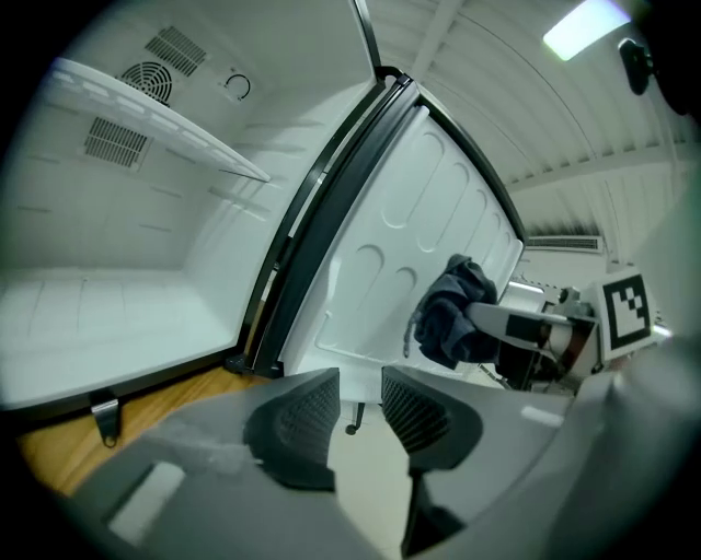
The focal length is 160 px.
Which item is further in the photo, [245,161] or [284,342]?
[284,342]

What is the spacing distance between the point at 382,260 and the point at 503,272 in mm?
284

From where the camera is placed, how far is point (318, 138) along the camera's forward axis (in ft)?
0.485

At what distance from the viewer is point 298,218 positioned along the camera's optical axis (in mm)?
176

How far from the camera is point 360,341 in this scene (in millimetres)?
232

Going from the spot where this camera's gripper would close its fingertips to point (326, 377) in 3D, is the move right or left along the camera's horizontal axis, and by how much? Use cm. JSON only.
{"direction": "left", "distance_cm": 2.7}

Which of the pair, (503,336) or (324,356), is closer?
(503,336)

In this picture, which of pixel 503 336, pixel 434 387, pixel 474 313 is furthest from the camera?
pixel 474 313

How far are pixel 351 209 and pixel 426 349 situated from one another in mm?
177

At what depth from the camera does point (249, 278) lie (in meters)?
0.175

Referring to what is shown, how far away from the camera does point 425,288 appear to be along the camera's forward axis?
23.5 cm

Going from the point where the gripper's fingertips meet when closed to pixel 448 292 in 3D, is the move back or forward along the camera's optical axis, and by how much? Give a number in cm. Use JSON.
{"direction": "forward", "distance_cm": 4.5}

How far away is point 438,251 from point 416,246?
4.1 cm

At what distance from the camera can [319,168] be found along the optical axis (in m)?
0.162

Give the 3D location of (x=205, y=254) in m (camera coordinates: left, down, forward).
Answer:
(0.226, -0.045, 0.194)

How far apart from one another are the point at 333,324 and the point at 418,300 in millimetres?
130

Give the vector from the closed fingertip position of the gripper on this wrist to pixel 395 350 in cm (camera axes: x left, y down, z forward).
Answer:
(-5.7, 5.6, 14.9)

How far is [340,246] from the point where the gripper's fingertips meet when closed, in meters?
0.108

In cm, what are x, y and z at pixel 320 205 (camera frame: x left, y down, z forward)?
(3.6, -8.0, 15.4)

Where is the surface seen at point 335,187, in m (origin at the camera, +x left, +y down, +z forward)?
(0.021, -0.095, 0.147)

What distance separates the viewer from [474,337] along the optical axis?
14.7 cm

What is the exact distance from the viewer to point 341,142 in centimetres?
15.1

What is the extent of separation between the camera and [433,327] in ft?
0.541

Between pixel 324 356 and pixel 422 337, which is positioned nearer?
pixel 422 337

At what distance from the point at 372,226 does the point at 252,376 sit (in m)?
0.266

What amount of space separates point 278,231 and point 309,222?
44 mm

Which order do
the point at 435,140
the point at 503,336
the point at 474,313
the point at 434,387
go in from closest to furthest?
1. the point at 434,387
2. the point at 503,336
3. the point at 474,313
4. the point at 435,140
